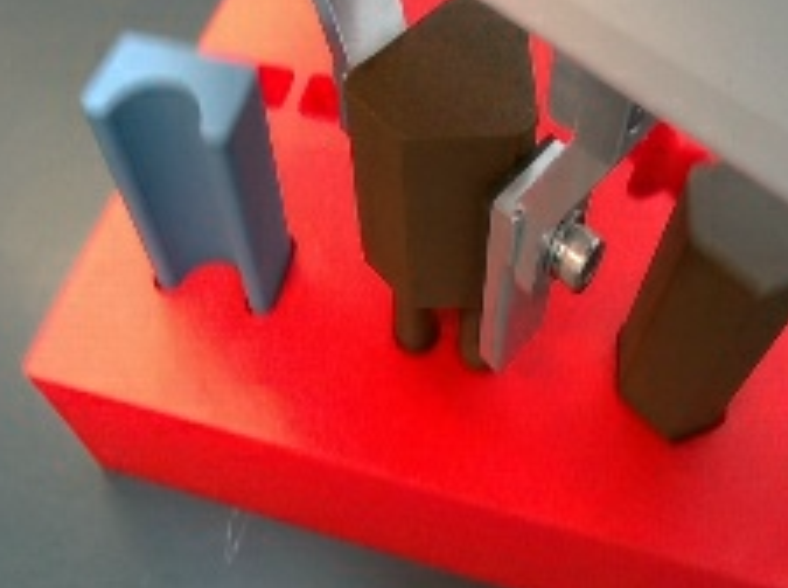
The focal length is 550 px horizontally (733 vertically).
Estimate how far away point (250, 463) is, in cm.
16.6
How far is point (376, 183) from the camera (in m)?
0.134
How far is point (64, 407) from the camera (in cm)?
17.0
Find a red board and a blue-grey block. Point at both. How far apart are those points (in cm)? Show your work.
Red board: at (534, 477), depth ≈ 15.1 cm
Blue-grey block: at (183, 134), depth ≈ 14.7 cm
Difference in the image plane ≈ 11.8 cm
Depth difference = 15.1 − 14.7 = 0.4 cm
Straight-line distance = √(difference in the image plane² + depth difference²) = √(11.8² + 0.4²) = 11.8 cm
